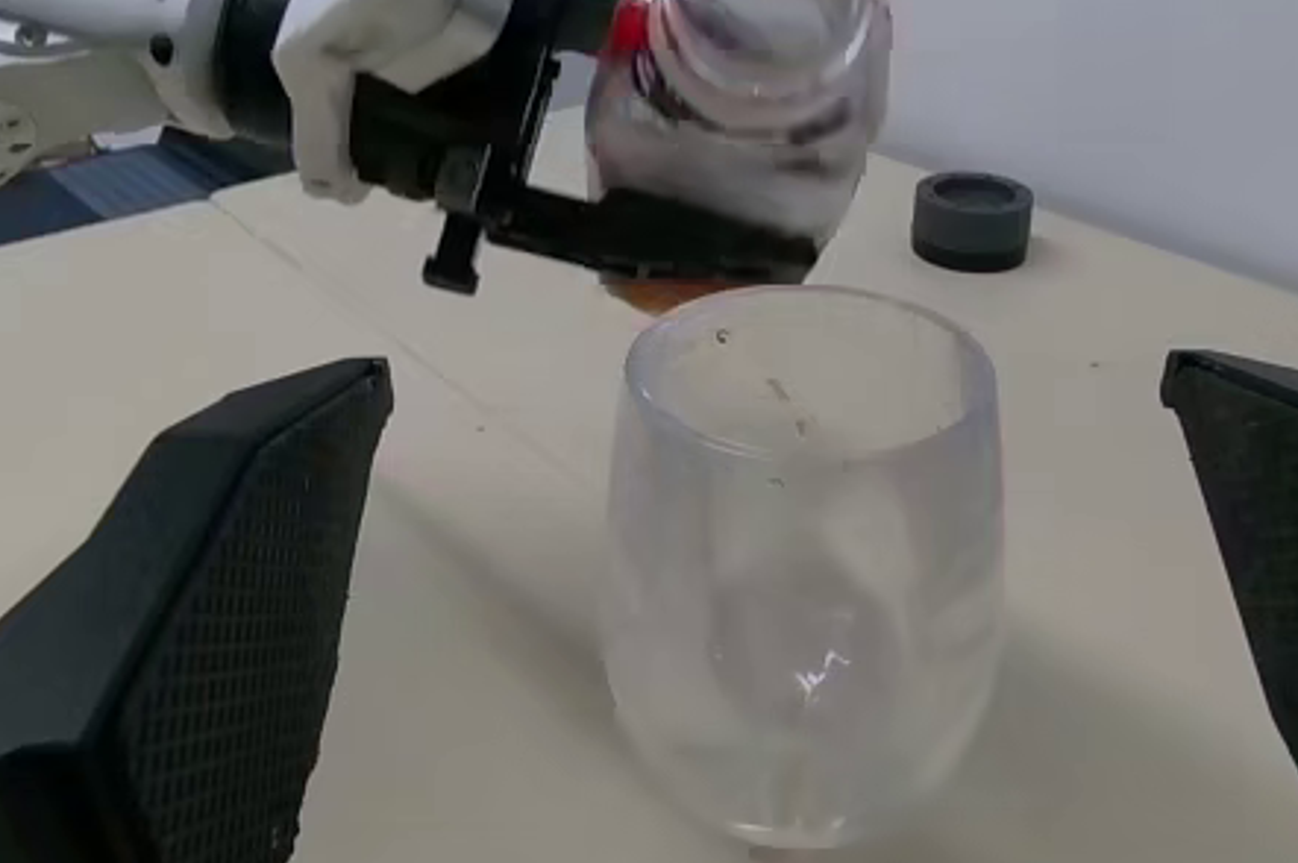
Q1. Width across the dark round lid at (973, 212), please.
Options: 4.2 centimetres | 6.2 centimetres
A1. 6.2 centimetres

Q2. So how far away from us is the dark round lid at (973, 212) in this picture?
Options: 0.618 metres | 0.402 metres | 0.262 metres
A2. 0.618 metres

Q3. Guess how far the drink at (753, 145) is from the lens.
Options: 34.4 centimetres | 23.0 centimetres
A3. 23.0 centimetres

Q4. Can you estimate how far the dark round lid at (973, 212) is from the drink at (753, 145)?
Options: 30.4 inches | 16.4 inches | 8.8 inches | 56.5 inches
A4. 16.4 inches

